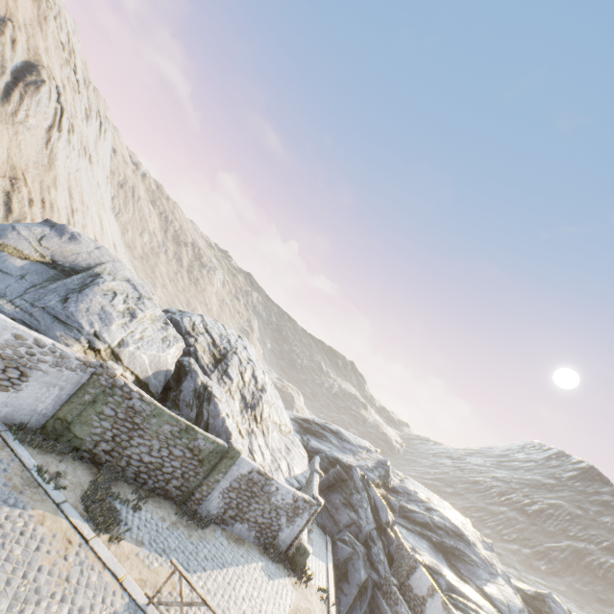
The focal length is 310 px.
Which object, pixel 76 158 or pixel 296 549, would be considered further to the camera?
pixel 76 158

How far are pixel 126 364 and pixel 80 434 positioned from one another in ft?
10.1

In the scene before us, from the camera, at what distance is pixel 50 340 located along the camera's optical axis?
1054cm

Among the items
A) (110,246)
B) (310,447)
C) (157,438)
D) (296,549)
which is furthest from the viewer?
(110,246)

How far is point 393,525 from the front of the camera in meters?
25.6

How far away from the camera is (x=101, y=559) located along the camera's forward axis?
869 cm

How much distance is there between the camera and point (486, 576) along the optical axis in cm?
2825

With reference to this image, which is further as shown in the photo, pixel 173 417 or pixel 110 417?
pixel 173 417

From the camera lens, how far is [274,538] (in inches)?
603

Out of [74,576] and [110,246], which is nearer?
[74,576]

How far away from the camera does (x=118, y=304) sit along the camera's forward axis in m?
14.4

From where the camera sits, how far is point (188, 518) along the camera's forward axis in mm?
12690

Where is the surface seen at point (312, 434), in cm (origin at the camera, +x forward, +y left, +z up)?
(3470, -65, -1443)

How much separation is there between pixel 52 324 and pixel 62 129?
31.9 m

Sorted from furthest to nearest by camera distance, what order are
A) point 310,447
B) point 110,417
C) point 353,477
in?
point 310,447
point 353,477
point 110,417

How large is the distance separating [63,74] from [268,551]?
5133 centimetres

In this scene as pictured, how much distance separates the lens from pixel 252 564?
1340cm

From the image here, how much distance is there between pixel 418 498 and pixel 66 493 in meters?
34.2

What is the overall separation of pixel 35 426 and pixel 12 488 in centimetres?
273

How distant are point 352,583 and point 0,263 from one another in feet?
85.1

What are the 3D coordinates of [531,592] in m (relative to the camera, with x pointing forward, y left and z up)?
(32.02, -23.37, -29.67)

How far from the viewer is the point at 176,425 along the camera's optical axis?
1274 cm

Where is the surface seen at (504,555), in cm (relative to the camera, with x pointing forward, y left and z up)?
(7307, -4696, -5907)
